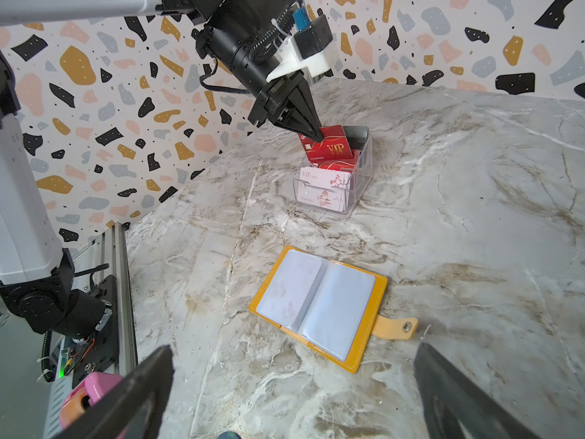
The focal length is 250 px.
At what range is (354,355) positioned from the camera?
25.3 centimetres

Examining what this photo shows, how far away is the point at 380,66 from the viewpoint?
1.967 ft

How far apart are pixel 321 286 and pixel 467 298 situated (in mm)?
155

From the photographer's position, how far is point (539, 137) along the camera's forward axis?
0.331 m

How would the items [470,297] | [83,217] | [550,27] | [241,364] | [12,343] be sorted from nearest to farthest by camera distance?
1. [470,297]
2. [241,364]
3. [550,27]
4. [12,343]
5. [83,217]

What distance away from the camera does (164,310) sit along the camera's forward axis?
0.404 meters

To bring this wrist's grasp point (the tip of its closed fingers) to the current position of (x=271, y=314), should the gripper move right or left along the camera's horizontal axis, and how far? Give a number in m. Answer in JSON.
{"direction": "left", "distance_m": 0.026}

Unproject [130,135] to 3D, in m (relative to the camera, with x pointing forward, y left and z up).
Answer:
(0.617, 0.404, 0.197)

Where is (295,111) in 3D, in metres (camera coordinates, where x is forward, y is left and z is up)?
(0.359, -0.005, 0.148)

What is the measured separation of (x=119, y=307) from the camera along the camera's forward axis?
44.5cm

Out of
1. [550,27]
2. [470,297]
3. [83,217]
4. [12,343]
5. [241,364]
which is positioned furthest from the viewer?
[83,217]

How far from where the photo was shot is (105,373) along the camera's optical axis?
1.104ft

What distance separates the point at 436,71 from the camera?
50.2 centimetres

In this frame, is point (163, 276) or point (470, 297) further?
point (163, 276)

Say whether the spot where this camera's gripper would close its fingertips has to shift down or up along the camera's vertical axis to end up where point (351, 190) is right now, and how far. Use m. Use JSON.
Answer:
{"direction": "up", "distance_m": 0.090}

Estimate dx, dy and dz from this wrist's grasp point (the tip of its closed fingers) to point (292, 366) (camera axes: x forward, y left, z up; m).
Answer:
(0.180, -0.001, -0.103)

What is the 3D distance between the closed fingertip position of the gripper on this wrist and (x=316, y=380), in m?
0.196

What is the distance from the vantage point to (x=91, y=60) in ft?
1.738

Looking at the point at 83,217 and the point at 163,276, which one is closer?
the point at 163,276

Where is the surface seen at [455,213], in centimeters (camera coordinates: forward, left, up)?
(31.2, -20.7, 0.7)

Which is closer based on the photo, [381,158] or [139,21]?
[381,158]

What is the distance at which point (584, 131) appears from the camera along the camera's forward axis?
0.312 meters

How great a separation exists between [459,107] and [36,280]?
0.697 m

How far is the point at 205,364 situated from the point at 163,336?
9.9 centimetres

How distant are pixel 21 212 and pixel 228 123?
20.42 inches

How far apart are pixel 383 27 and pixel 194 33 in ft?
1.461

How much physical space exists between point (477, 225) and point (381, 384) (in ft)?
0.667
